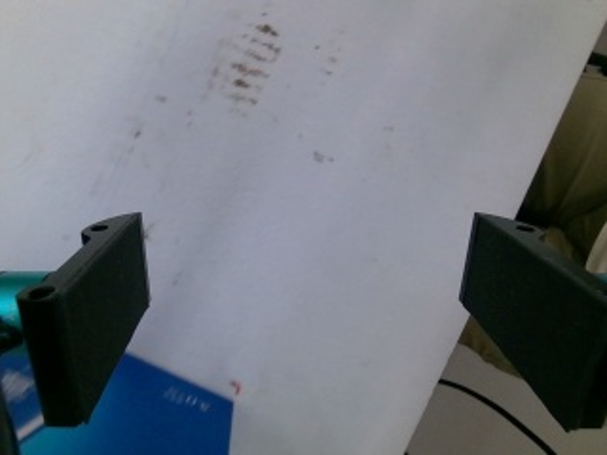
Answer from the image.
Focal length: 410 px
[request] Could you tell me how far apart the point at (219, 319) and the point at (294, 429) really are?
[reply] 10.5 cm
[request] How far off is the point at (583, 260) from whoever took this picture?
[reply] 47.9 cm
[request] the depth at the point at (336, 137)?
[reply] 31.7 cm
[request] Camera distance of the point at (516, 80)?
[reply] 33.4 cm
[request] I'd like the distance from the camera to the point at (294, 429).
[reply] 32.1 cm
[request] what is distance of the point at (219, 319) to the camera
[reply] 31.0 cm
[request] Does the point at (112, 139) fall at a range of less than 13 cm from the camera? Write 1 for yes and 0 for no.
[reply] 0
